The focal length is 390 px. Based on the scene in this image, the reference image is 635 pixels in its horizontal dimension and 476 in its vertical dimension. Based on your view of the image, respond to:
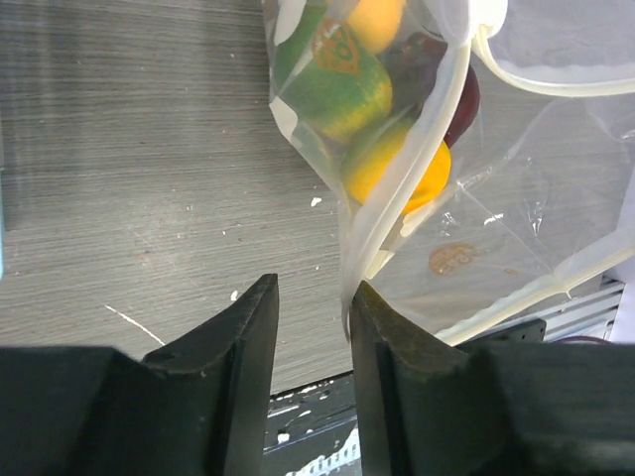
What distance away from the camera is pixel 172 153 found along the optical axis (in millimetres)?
276

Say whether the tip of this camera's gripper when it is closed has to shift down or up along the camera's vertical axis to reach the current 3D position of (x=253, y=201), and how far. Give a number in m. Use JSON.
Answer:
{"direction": "up", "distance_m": 0.048}

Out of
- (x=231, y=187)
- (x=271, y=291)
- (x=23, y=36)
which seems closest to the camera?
(x=271, y=291)

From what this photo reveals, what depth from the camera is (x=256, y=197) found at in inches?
12.37

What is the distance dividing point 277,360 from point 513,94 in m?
0.366

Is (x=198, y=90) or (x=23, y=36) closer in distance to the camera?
(x=23, y=36)

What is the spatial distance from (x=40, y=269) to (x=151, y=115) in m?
0.128

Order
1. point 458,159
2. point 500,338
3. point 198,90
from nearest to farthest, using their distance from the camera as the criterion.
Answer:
1. point 198,90
2. point 458,159
3. point 500,338

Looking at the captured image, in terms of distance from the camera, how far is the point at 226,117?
0.285m

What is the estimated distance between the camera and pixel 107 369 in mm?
34

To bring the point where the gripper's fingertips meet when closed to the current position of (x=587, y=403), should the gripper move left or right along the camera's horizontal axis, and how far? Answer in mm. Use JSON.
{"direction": "right", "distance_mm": 24}

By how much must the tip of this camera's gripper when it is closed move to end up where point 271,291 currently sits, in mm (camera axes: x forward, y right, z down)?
(-22, -13, 0)

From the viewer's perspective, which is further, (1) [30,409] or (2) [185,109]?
(2) [185,109]

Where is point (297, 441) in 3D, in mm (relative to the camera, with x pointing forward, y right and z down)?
(417, -23, 218)

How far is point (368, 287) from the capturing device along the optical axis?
12.8 centimetres

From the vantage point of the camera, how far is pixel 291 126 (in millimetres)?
297

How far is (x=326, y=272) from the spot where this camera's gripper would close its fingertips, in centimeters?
21.9

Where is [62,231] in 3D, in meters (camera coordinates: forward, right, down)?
(0.259, -0.172, -0.006)

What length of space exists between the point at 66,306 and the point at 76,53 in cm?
17.0

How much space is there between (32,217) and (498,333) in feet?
1.751

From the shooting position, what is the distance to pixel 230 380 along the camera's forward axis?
6.8cm

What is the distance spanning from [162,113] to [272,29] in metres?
0.099

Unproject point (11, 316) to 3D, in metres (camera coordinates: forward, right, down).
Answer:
(0.261, -0.208, 0.052)

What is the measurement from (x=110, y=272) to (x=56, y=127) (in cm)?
10.3

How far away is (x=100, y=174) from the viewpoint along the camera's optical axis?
0.259 meters

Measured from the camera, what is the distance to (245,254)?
32.5cm

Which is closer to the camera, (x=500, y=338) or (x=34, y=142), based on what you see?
(x=34, y=142)
